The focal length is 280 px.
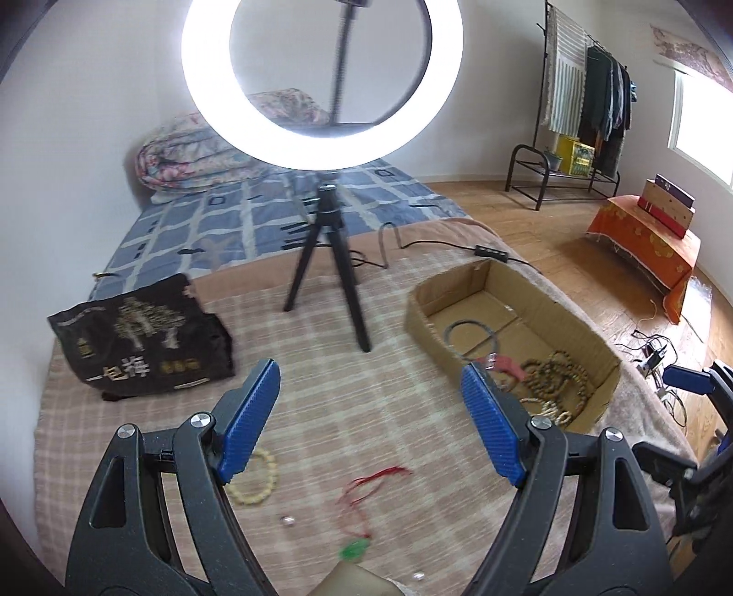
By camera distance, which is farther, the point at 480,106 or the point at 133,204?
the point at 480,106

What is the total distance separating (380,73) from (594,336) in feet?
5.30

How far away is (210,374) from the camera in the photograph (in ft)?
0.94

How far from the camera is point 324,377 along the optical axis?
31.6 cm

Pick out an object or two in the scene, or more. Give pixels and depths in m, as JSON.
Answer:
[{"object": "black printed bag", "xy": [138, 339], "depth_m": 0.235}]

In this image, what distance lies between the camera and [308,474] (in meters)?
0.23

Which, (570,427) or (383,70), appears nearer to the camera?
(570,427)

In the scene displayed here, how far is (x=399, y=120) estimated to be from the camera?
24.3cm

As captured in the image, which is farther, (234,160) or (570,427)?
(234,160)

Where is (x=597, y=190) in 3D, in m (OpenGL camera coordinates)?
(2.519, 1.078, -2.184)

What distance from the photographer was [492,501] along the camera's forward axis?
19.5cm

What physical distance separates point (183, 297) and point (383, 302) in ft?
0.90

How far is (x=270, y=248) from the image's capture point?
22.10 inches

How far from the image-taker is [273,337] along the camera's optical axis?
36.0cm

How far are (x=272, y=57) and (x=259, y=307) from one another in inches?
53.87

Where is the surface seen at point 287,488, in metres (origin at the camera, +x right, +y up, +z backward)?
(-0.076, -0.190, -0.212)

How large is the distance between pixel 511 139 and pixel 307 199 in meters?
1.87

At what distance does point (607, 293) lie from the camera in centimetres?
93.4
